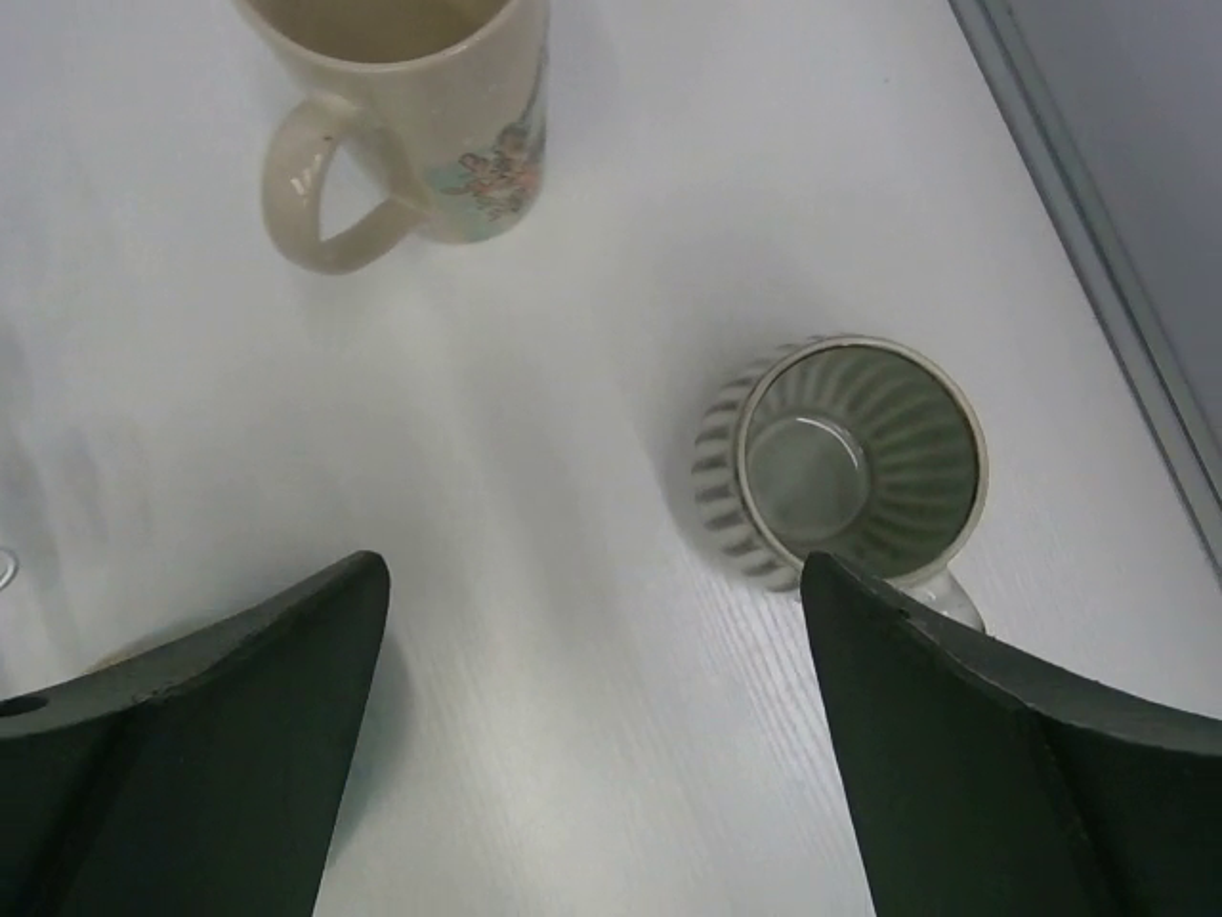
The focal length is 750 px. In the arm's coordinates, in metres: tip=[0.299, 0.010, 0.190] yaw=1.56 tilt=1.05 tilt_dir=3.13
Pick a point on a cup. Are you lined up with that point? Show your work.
Cup: pixel (426, 85)
Where the gripper would land if lowered straight down: (601, 585)
Gap right in the image ≈ -0.048 m
Gap up in the image ≈ 0.136 m
Image right, in the arm's axes = (cos(yaw), sin(yaw)) = (cos(1.56), sin(1.56)) = (0.011, 1.000)
Image up, in the arm's axes = (-sin(yaw), cos(yaw)) = (-1.000, 0.011)
Move = gap right × image right + gap up × image up = -0.048 × (0.011, 1.000) + 0.136 × (-1.000, 0.011) = (-0.137, -0.047) m
Goal = tip + move = (0.299, 0.010) + (-0.137, -0.047) = (0.162, -0.037) m
Length of the move = √((-0.137)² + (-0.047)²) = 0.145 m
Lined up (within 0.02 m)? 0.145 ≥ 0.02, so no
